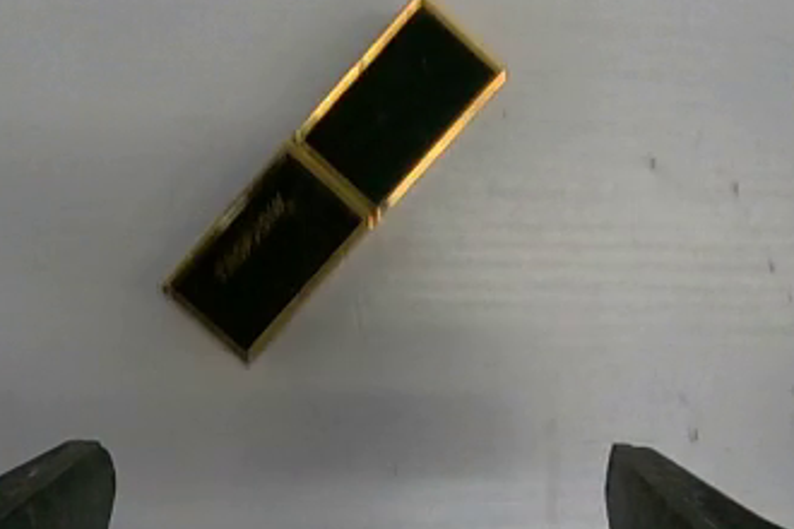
required lateral move for the black-and-gold lipstick case at <419, 85>: Right
jaw tips to the black-and-gold lipstick case at <419, 85> forward along the gripper's pointing direction: 8.0 cm
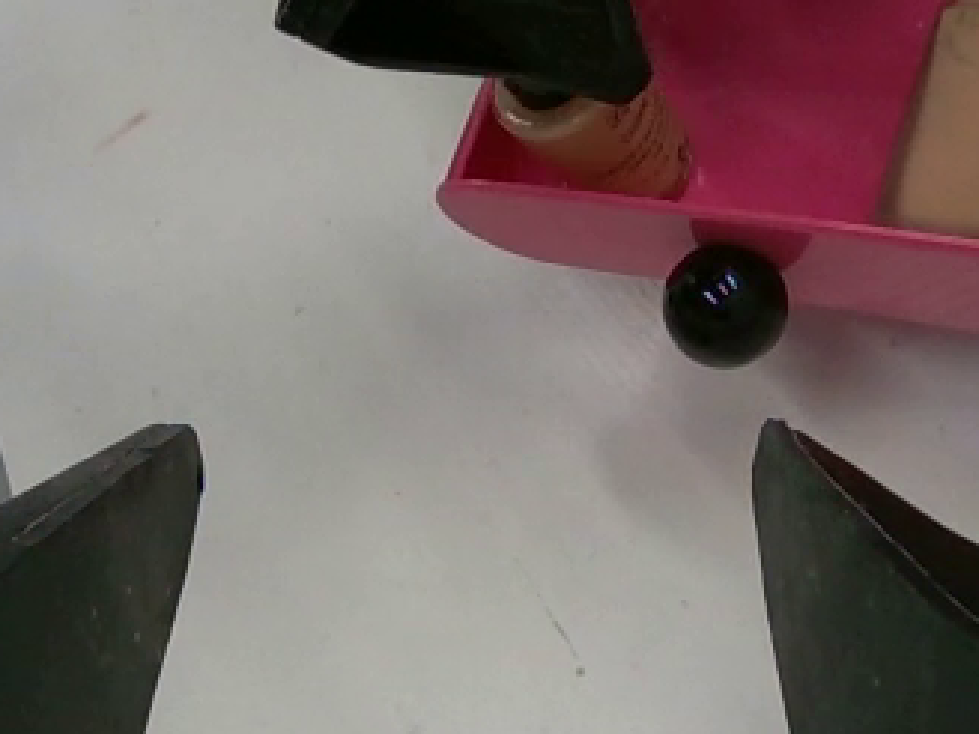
required lateral move for the round black knob at <723, 296>: Right
jaw tips to the round black knob at <723, 296> forward along the gripper's pointing direction: 9.8 cm
